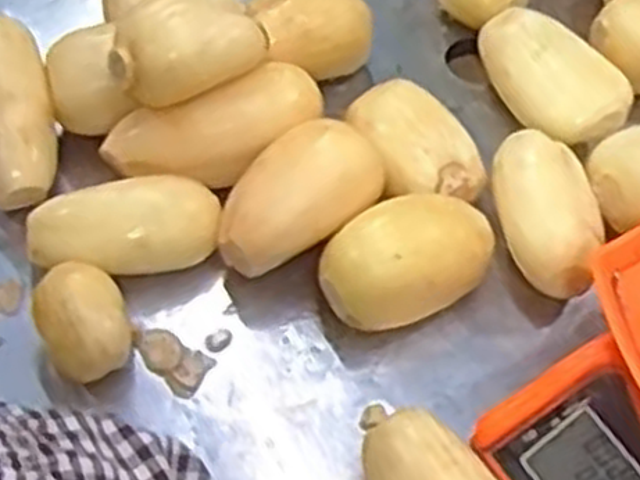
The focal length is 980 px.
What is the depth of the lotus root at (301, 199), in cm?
71.6
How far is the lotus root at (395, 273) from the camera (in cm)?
69.9
